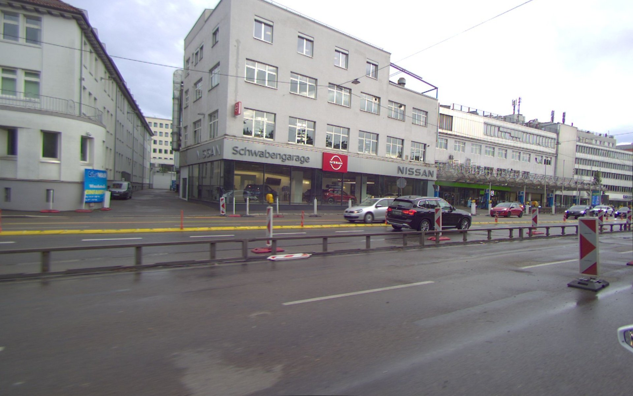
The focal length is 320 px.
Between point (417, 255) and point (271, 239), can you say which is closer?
point (271, 239)

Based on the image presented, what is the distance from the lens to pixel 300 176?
115 feet

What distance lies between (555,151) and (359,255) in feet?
283

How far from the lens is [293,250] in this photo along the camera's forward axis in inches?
375

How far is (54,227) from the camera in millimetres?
12331

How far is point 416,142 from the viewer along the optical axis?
43190 millimetres

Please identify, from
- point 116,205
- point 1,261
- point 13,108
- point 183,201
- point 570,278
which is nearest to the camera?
point 570,278

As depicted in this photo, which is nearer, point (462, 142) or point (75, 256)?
point (75, 256)

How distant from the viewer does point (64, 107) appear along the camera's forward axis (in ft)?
78.1

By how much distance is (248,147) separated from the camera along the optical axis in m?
26.6

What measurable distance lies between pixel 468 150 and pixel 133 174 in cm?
6032

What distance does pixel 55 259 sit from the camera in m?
7.66

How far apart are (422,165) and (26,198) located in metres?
36.9

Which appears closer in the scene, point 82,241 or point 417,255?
point 417,255

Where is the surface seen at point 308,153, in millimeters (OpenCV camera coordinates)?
(-981, -4195, 30010)

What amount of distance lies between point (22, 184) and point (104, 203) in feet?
14.6

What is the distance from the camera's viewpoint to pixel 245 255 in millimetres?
7808

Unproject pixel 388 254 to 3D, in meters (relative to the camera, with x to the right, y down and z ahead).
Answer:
(1.90, 1.43, 8.90)

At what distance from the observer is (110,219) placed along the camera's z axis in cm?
1704

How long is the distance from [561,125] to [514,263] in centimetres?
8726

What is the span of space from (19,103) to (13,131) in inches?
200

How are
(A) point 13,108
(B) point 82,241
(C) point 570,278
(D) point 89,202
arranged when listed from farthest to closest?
(D) point 89,202 → (A) point 13,108 → (B) point 82,241 → (C) point 570,278

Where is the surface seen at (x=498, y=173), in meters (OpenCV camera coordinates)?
(31.66, -4.57, 57.24)
